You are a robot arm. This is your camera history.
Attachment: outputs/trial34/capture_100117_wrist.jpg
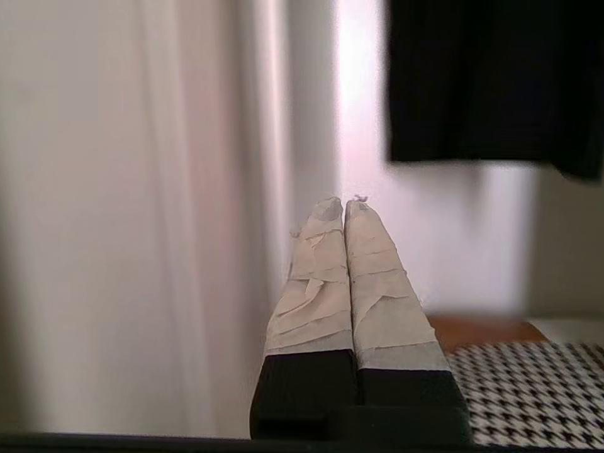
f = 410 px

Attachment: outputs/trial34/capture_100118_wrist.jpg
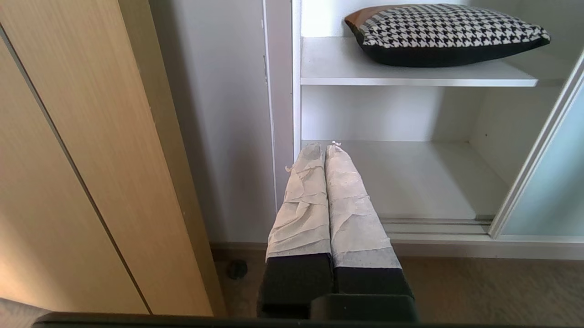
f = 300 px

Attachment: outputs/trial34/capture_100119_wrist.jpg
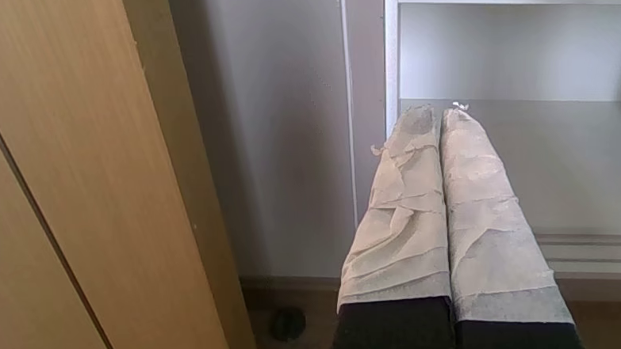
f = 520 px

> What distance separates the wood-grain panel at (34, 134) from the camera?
The wood-grain panel at (34, 134) lies at roughly 35.0 cm from the camera.
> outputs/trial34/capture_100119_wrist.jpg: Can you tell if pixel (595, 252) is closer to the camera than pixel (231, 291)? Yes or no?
no
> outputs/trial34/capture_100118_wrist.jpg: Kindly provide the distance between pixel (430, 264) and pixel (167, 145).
A string stretched from pixel (430, 264) to pixel (167, 145) would measure 86.8 cm.
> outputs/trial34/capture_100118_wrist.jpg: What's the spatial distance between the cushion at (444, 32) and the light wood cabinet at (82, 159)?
Between the cushion at (444, 32) and the light wood cabinet at (82, 159), the distance is 76.1 cm.
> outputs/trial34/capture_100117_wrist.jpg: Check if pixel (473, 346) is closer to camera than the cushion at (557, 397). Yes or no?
no
